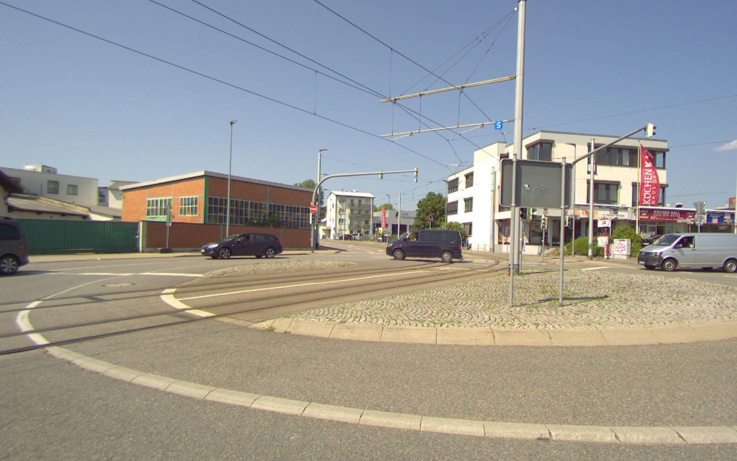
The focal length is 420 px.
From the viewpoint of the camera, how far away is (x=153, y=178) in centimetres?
3611

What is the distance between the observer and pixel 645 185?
3016 cm

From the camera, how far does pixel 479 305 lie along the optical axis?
7.67m

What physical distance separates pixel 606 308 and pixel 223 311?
6.93 meters

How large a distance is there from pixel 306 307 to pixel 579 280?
8485 millimetres

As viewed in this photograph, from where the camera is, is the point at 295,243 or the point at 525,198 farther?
the point at 295,243

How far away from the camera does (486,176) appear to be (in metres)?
48.8

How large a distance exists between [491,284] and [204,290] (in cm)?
728

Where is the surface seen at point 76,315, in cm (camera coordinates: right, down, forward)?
(-494, 138, 731)

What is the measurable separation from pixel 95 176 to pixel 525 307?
3567 inches

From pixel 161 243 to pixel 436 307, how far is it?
991 inches

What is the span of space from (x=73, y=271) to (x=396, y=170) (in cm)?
2425

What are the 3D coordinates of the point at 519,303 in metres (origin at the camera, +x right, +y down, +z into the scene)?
(2.82, 1.31, 7.79)

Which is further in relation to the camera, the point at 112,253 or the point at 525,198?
the point at 112,253

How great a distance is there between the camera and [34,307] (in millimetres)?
8007

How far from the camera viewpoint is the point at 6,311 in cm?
760

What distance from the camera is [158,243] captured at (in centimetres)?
2783

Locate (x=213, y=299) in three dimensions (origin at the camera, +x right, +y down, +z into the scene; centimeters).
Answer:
(-333, 143, 919)

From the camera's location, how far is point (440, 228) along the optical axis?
60276 millimetres

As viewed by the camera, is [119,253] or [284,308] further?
[119,253]

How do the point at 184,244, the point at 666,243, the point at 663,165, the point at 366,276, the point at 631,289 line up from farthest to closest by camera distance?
the point at 663,165
the point at 184,244
the point at 666,243
the point at 366,276
the point at 631,289

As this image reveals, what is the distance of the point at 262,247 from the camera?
2520 cm

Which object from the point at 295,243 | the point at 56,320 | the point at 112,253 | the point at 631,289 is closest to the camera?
the point at 56,320
